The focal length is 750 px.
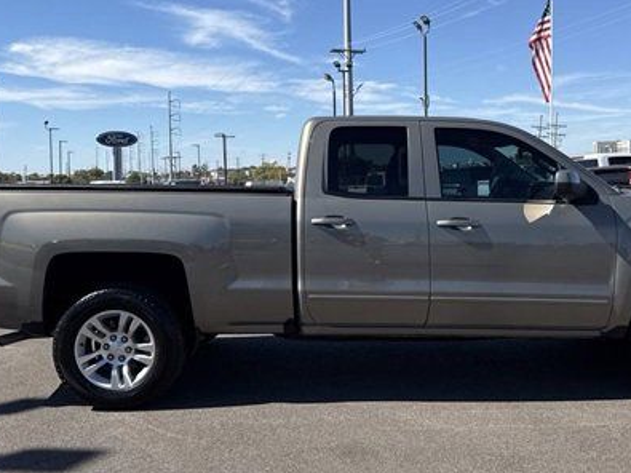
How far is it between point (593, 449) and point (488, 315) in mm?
1179

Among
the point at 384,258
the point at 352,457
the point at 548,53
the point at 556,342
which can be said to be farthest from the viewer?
the point at 548,53

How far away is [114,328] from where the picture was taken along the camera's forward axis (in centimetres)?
542

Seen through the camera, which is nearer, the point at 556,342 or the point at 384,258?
the point at 384,258

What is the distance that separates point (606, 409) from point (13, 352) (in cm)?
521

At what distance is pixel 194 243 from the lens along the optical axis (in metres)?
5.21

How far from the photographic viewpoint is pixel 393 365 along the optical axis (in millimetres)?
6297

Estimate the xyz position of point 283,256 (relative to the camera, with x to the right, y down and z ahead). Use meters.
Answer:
(-0.22, 0.14, 5.21)

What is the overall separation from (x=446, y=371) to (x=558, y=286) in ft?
4.41

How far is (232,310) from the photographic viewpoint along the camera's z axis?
209 inches

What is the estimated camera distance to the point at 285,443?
4.57m

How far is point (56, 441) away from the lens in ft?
15.5

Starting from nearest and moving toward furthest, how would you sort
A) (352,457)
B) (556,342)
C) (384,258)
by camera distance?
(352,457), (384,258), (556,342)

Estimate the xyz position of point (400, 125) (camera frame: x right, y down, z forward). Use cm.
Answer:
(61, -79, 534)

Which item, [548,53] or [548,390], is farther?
[548,53]

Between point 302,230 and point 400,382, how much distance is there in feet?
4.90

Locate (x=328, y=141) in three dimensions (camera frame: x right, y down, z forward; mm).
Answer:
(94, -676, 5349)

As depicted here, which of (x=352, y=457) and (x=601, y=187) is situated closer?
(x=352, y=457)

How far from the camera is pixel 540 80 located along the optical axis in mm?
18922

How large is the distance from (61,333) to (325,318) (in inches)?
70.9

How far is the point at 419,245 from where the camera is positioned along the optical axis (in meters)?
5.13

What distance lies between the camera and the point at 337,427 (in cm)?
482

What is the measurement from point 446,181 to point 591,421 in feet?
6.07
